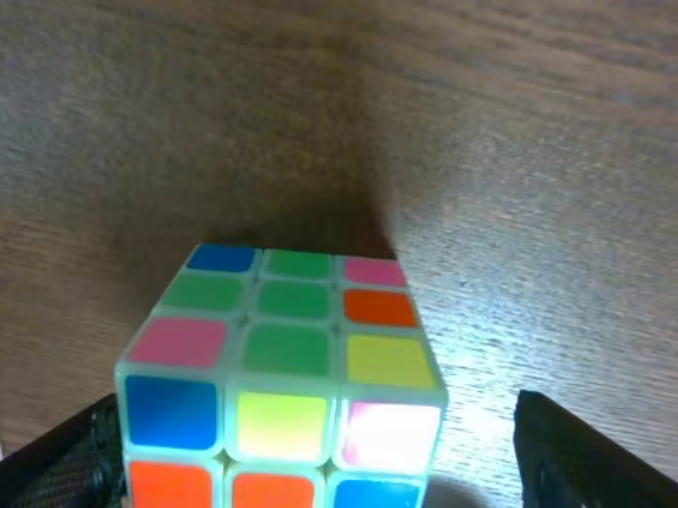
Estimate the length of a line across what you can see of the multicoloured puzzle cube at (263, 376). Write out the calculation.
Real size ≈ 5.5 cm
Opposite edges: (115, 376), (439, 376)
Apparent size = 439 - 115 = 324 px
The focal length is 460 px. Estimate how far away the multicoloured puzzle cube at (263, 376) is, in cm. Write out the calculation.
Depth = focal length * real size / apparent size = 460 * 5.5 / 324 = 7.8 cm
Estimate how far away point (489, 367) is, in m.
0.14
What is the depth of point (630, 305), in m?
0.13
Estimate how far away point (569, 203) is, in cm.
11.9
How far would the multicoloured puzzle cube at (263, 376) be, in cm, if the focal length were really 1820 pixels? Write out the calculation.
Depth = focal length * real size / apparent size = 1820 * 5.5 / 324 = 30.9 cm
